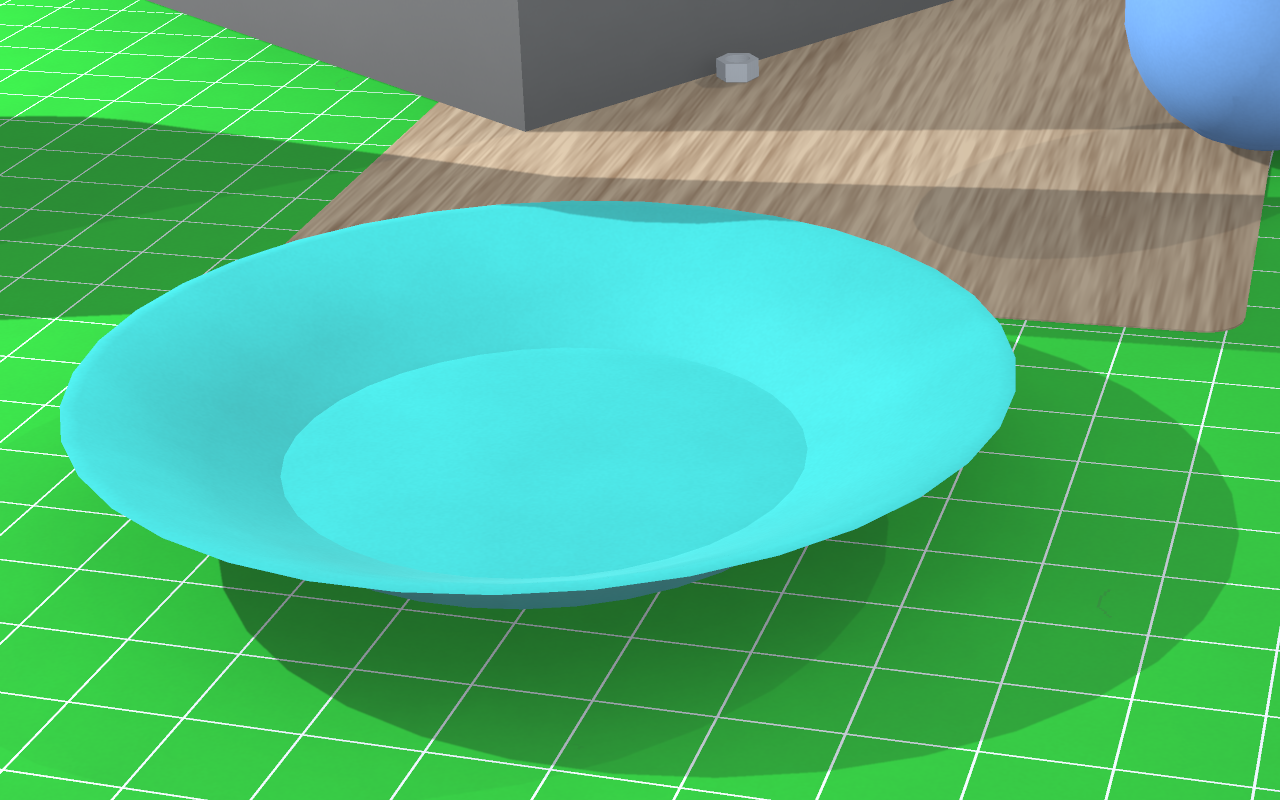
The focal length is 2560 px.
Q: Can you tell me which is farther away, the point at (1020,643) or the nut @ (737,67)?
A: nut @ (737,67)
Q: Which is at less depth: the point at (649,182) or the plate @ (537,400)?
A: plate @ (537,400)
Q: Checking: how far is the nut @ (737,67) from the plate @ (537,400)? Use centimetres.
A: 20.7
